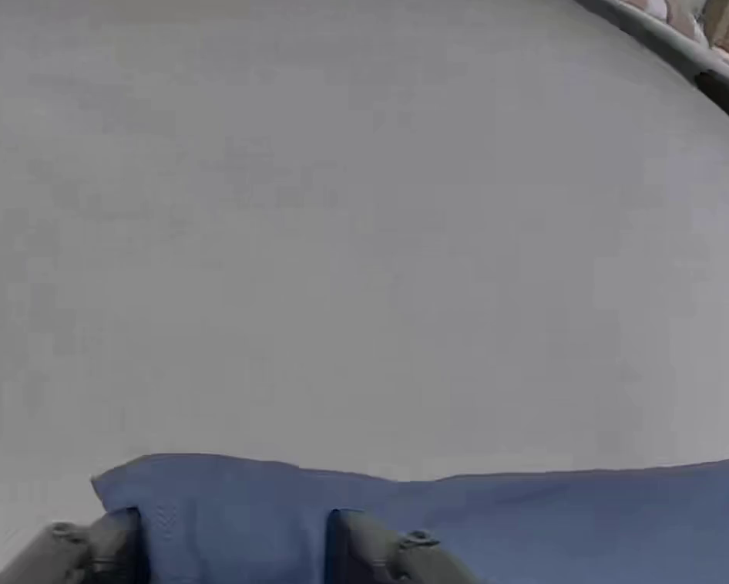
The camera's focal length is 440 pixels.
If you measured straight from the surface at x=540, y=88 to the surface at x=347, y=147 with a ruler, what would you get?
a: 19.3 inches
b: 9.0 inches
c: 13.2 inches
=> b
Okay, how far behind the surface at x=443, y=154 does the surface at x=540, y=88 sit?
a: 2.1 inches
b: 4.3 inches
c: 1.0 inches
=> b
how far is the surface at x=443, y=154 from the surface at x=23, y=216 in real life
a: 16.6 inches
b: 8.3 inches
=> b
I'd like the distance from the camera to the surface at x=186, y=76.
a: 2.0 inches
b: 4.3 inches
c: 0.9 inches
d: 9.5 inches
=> d
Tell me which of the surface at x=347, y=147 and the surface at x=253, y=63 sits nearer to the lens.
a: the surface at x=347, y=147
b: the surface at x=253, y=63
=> a
